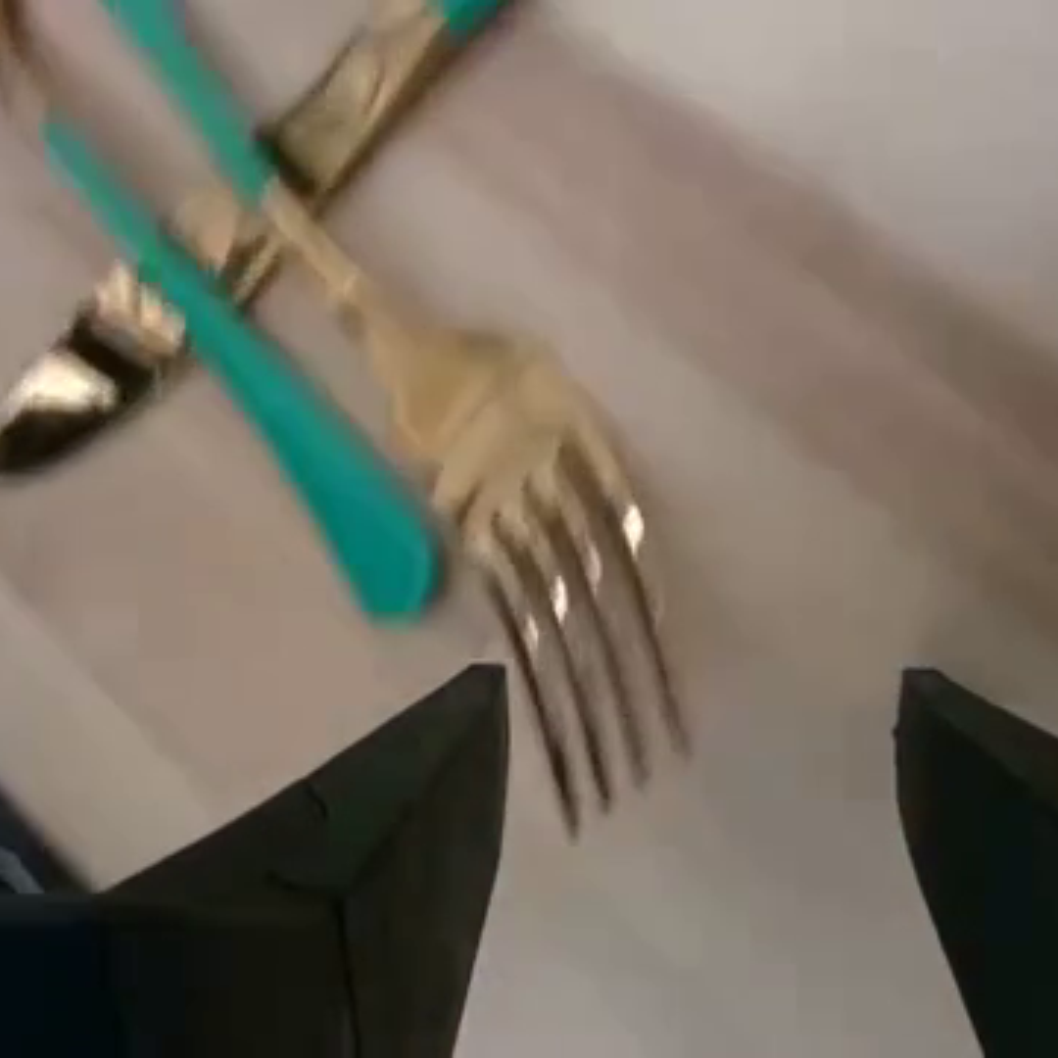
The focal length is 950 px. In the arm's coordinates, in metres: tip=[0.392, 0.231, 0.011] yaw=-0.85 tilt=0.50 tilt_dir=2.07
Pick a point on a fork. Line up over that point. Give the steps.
Fork: pixel (495, 415)
Where the gripper would land: (753, 650)
Error right in the picture ≈ -0.038 m
Error up in the picture ≈ 0.028 m
Picture right, in the arm's axes = (cos(yaw), sin(yaw)) = (cos(-0.85), sin(-0.85)) = (0.660, -0.751)
Picture up, in the arm's axes = (-sin(yaw), cos(yaw)) = (0.751, 0.660)
Move = error right * picture right + error up * picture up = -0.038 * (0.660, -0.751) + 0.028 * (0.751, 0.660) = (-0.004, 0.047) m
Target = tip + move = (0.392, 0.231) + (-0.004, 0.047) = (0.388, 0.278) m
Length of the move = sqrt((-0.004)^2 + 0.047^2) = 0.047 m
Already lined up (within 0.02 m)? 0.047 >= 0.02, so no
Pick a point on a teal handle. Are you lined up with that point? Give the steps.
Teal handle: pixel (368, 515)
Where the gripper would land: (753, 650)
Error right in the picture ≈ -0.058 m
Error up in the picture ≈ 0.013 m
Picture right, in the arm's axes = (cos(yaw), sin(yaw)) = (cos(-0.85), sin(-0.85)) = (0.660, -0.751)
Picture up, in the arm's axes = (-sin(yaw), cos(yaw)) = (0.751, 0.660)
Move = error right * picture right + error up * picture up = -0.058 * (0.660, -0.751) + 0.013 * (0.751, 0.660) = (-0.029, 0.052) m
Target = tip + move = (0.392, 0.231) + (-0.029, 0.052) = (0.363, 0.283) m
Length of the move = sqrt((-0.029)^2 + 0.052^2) = 0.060 m
Lined up (within 0.02 m)? 0.060 >= 0.02, so no
